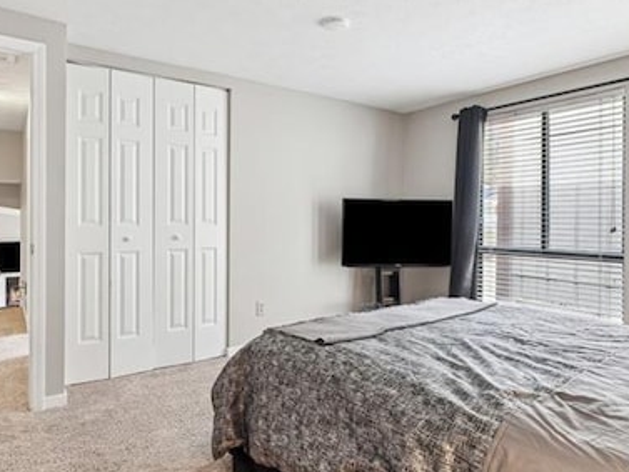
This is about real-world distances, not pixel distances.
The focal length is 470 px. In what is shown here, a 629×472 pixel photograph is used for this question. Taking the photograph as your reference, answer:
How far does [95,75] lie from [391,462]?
122 inches

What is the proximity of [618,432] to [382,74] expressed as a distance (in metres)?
3.18

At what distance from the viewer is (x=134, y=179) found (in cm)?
342

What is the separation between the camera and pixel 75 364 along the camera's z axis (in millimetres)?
3171

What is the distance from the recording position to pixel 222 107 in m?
3.88

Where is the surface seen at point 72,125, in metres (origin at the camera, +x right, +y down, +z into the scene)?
(-1.67, -0.76, 3.13)

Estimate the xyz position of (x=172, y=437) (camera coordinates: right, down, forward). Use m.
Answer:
(-0.76, 1.08, 2.46)

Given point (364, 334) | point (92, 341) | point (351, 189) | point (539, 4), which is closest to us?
point (364, 334)

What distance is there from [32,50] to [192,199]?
1473 millimetres

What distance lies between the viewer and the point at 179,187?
3649 millimetres

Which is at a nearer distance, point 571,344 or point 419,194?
point 571,344

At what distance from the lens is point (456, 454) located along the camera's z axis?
1286 mm

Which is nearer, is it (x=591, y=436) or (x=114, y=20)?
(x=591, y=436)

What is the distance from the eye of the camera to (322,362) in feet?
5.89

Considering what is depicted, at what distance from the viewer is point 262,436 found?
6.13 feet

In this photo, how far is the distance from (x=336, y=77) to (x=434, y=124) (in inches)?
52.9

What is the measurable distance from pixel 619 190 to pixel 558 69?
1.02m

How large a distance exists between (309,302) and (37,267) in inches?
95.1

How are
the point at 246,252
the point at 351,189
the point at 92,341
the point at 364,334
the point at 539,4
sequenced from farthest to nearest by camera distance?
the point at 351,189 > the point at 246,252 > the point at 92,341 > the point at 539,4 > the point at 364,334

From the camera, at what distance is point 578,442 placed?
1.18m

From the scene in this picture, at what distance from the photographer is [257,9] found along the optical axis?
8.73 ft

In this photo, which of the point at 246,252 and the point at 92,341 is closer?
the point at 92,341

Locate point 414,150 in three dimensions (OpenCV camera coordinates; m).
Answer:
(1.03, -0.89, 5.03)
